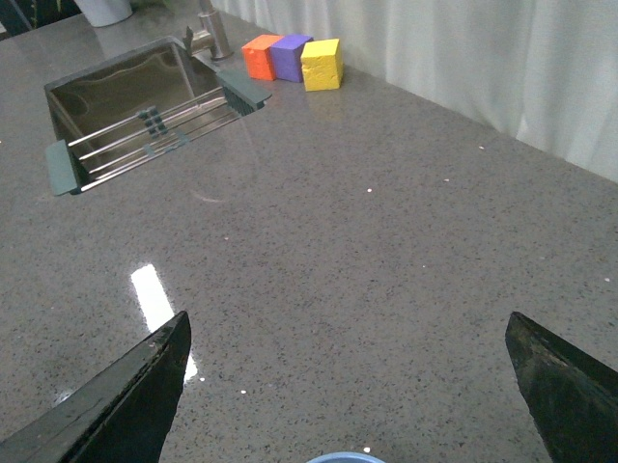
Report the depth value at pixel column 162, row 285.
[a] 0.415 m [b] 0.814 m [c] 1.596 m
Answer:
a
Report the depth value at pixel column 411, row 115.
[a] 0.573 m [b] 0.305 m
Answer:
a
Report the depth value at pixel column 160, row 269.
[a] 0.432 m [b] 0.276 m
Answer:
a
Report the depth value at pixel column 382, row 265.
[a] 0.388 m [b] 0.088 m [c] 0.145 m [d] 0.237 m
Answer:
a
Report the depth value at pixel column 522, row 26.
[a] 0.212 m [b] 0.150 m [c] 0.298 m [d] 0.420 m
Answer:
d
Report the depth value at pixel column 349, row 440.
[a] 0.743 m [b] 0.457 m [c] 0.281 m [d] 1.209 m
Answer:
c
